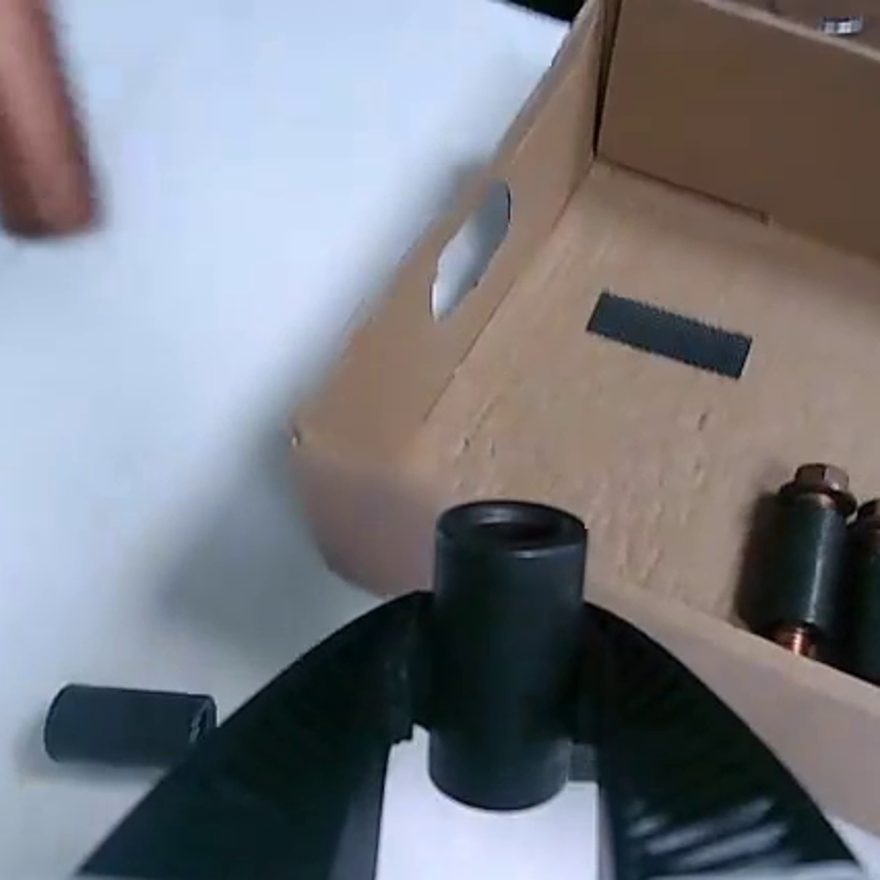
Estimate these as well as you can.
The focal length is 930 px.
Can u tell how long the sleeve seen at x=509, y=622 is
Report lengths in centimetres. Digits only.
4.4
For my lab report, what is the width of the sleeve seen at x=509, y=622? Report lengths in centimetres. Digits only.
2.0
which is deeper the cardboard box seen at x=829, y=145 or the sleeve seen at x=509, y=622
cardboard box
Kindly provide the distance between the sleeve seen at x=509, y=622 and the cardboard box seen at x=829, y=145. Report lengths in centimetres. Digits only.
22.1
